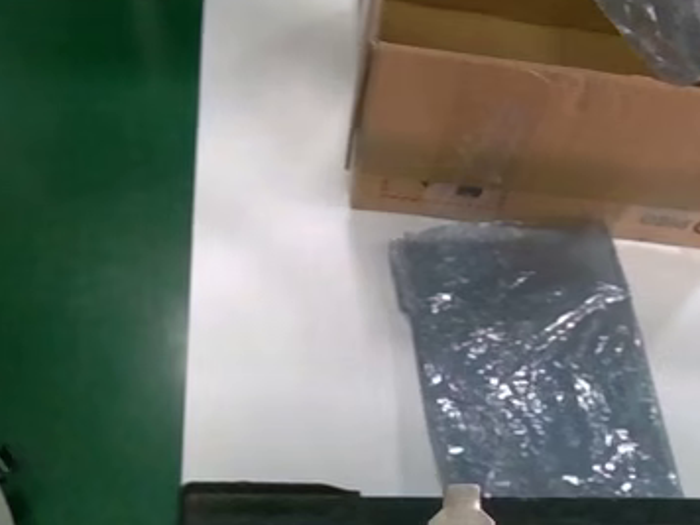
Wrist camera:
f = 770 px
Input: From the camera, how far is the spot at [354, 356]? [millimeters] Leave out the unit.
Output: 531
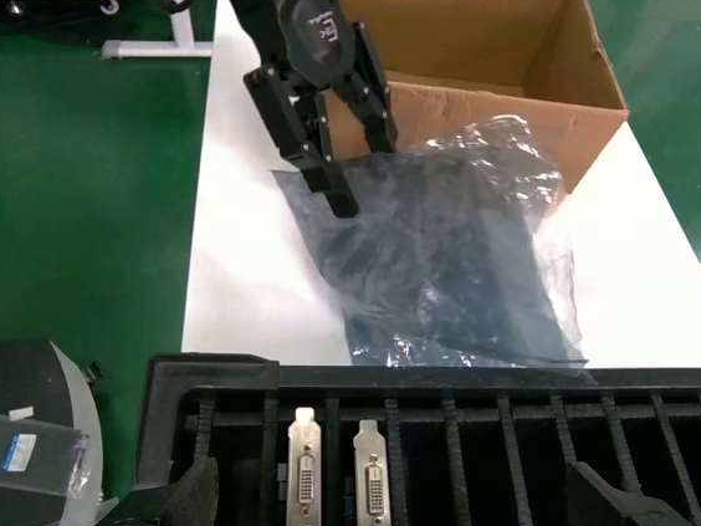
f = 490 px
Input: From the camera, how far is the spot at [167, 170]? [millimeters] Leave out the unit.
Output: 1405
